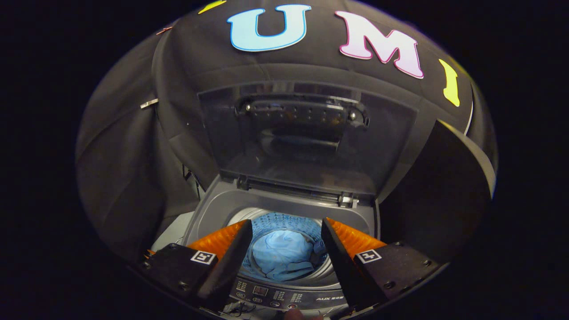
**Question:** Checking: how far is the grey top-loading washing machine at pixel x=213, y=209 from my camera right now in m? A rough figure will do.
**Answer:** 0.27

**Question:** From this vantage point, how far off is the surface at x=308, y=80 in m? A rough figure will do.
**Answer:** 0.40

